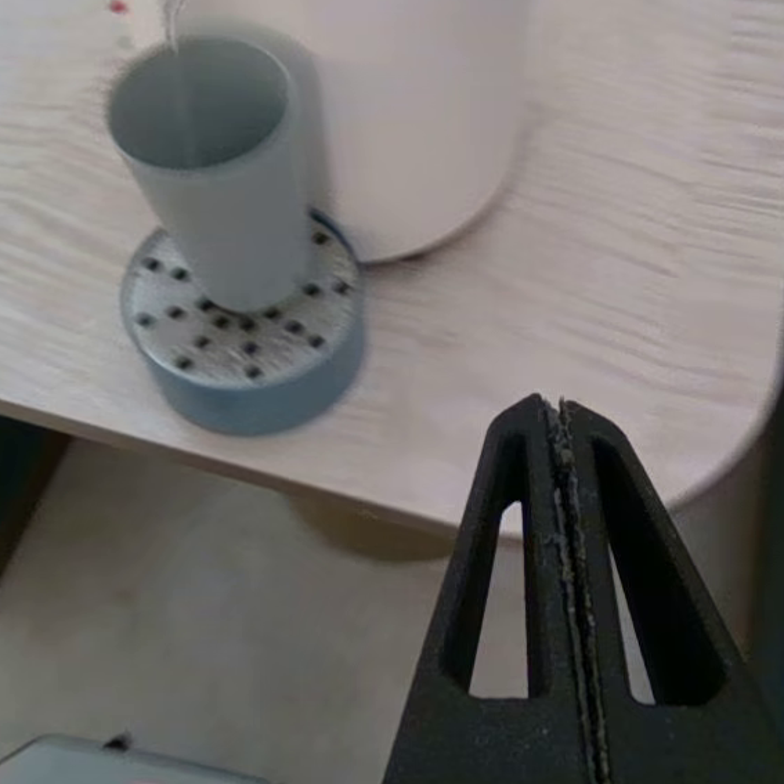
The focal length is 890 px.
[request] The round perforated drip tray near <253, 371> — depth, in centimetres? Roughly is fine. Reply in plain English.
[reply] The distance between the lens and the round perforated drip tray near <253, 371> is 42 centimetres.
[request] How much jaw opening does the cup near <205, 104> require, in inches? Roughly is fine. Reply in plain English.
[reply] To fit around the cup near <205, 104>, the fingers should spread 3 inches.
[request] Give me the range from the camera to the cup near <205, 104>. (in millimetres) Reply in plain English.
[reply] The cup near <205, 104> appears at a camera distance of 382 millimetres.
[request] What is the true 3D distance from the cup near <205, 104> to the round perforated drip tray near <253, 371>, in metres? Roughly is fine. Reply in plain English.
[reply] The segment joining the cup near <205, 104> and the round perforated drip tray near <253, 371> has a length of 0.12 metres.
